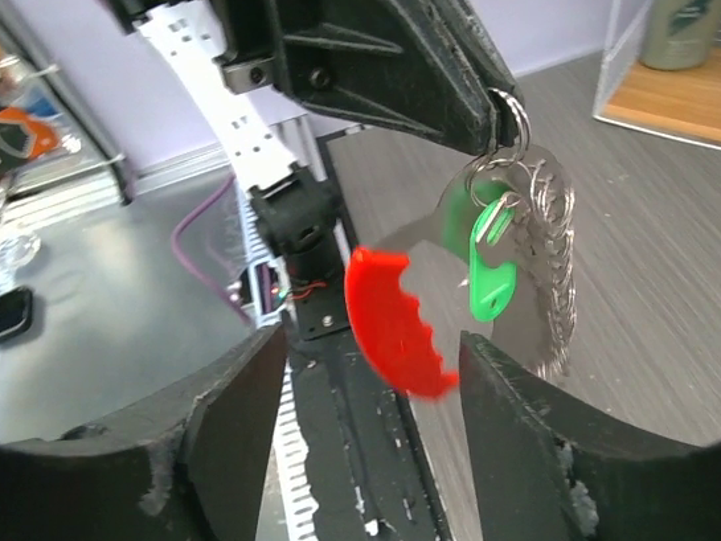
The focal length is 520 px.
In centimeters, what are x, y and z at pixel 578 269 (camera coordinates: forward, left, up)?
(55.4, -23.8, 0.1)

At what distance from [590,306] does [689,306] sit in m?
0.094

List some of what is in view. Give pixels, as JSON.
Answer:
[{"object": "flat red plastic crescent", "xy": [397, 323]}, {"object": "silvery chain", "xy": [556, 269]}]

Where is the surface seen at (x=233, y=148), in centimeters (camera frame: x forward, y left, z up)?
(50.8, 12.2, 11.8)

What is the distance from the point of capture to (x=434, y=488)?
45.5 centimetres

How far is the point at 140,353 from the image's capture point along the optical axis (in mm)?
614

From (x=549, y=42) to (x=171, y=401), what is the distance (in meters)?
0.883

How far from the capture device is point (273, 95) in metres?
0.791

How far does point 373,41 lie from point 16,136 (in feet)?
3.060

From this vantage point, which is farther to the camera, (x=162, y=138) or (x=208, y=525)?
(x=162, y=138)

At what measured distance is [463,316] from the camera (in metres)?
0.550

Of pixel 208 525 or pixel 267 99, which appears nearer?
pixel 208 525

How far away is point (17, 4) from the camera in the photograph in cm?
61.5

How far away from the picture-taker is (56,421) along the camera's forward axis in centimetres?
58.2

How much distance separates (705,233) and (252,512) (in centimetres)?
59.4

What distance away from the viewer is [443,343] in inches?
21.13

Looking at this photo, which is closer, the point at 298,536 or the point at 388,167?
the point at 298,536

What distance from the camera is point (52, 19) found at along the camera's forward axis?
0.635 meters
